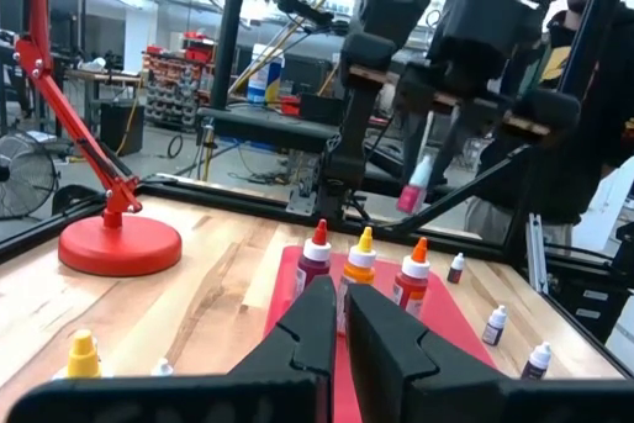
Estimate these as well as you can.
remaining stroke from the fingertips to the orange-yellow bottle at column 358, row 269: 285 millimetres
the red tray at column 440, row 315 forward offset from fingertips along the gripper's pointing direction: 306 millimetres
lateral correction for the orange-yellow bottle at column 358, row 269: right
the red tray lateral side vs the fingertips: right
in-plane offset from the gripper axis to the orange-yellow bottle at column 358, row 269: right by 42 millimetres; down by 132 millimetres
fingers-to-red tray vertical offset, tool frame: down by 201 millimetres
